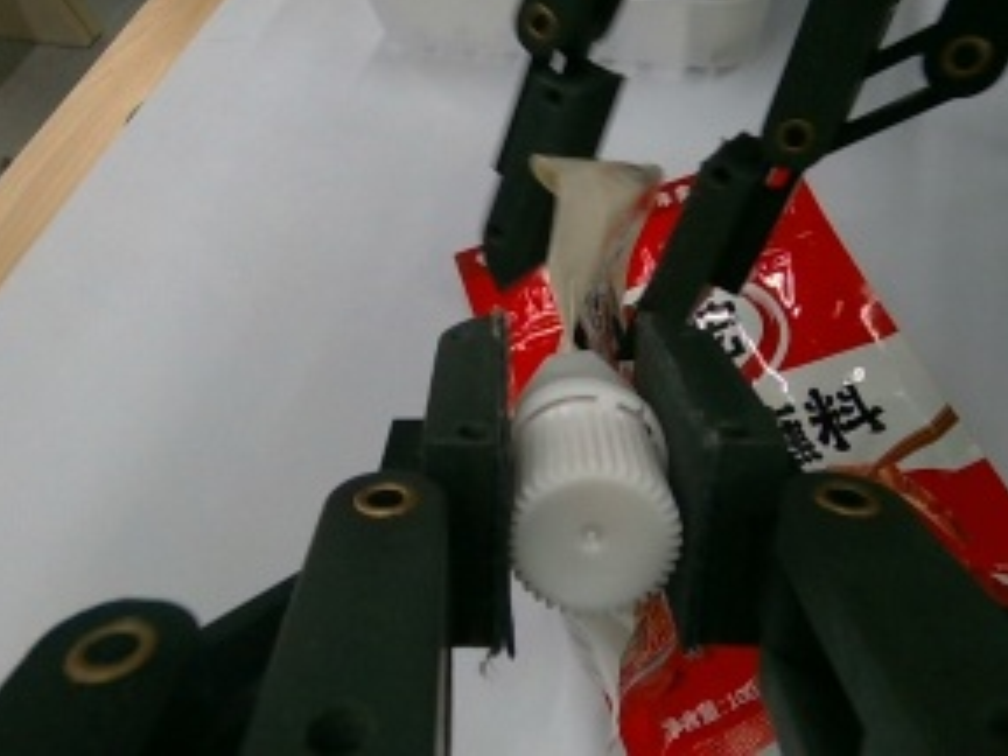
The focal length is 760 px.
Measure the width of the white cap seen at (593,502) from the image. In cm, please. Just the number. 1.5
Give the depth of the white cap seen at (593,502) relative to the camera. In cm, please. Just the number. 8.0
What would the white cap seen at (593,502) measure tip to tip? In cm, please. Just the number. 3.1
